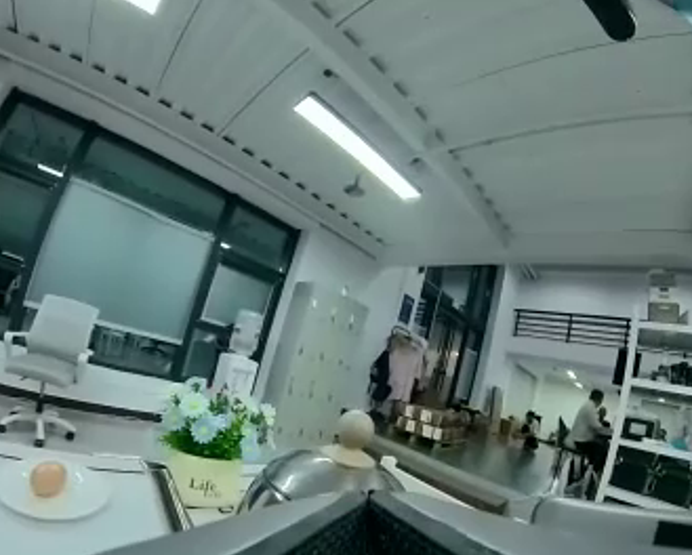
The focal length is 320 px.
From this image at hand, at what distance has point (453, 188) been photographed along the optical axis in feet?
8.438

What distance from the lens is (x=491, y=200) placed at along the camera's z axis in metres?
2.849

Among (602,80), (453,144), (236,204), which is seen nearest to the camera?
(602,80)

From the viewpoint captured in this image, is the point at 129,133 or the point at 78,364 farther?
the point at 129,133

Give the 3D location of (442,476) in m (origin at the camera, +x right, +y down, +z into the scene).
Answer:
(0.941, 1.914, 2.605)

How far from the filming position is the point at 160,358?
301.7 cm

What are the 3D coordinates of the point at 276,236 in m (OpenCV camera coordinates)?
(-0.867, -0.524, 3.984)

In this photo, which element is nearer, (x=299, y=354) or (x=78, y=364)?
(x=78, y=364)

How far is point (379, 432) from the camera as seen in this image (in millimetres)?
3759

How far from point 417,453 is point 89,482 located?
3531 millimetres

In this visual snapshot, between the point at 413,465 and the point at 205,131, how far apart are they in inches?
158.81

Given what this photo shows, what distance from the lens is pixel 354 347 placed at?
3.755 m

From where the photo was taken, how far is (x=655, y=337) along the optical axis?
174.1 centimetres

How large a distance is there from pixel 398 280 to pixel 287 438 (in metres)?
2.968

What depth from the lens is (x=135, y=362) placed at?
9.330 feet

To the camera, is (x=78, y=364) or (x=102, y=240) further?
(x=102, y=240)

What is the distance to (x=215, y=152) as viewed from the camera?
308.8 centimetres

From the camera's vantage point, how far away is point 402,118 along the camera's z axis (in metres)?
2.061

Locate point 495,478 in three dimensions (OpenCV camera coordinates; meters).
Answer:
(1.578, 2.075, 2.694)

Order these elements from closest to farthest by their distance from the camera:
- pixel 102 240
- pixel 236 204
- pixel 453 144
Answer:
pixel 453 144 → pixel 102 240 → pixel 236 204

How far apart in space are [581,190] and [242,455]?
2.914 meters

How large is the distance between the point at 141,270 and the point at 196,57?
199.6 centimetres

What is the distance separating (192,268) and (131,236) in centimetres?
70.4
